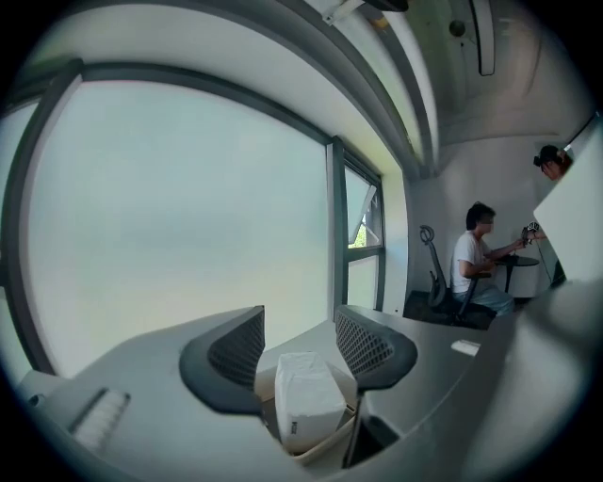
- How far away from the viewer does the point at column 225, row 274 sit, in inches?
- The camera is 21 inches from the point at column 225, row 274.
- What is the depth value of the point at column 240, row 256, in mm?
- I'd say 573 millimeters.
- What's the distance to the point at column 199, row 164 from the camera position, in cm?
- Estimated at 45 centimeters.
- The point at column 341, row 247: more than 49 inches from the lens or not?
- nope
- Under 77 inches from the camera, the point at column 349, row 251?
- yep
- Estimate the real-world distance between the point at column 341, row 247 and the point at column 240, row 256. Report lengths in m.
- They're about 0.62 meters apart.
